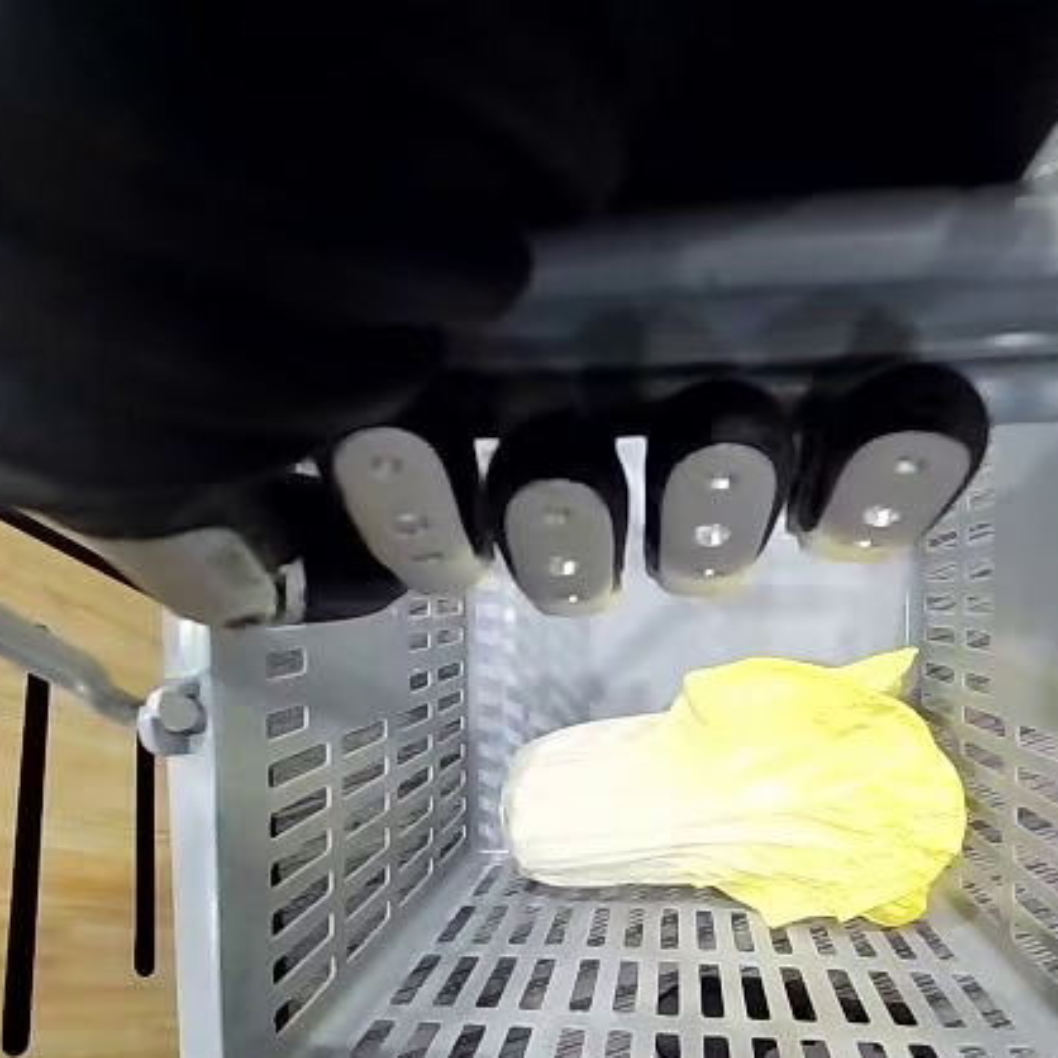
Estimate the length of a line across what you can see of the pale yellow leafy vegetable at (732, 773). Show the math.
Physical span ≈ 10.0 cm
Opposite edges: (725, 663), (741, 903)
Apparent span = √((741 - 725)² + (903 - 663)²) = 241 px
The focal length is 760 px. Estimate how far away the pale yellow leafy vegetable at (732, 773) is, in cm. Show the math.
Distance from the camera = focal length · physical span / apparent span = 760 · 10.0 / 241 = 31.5 cm
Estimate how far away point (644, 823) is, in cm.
32.7
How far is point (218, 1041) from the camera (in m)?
0.20
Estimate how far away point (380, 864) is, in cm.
28.8
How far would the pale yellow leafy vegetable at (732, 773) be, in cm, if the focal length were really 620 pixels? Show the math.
Distance from the camera = focal length · physical span / apparent span = 620 · 10.0 / 241 = 25.7 cm
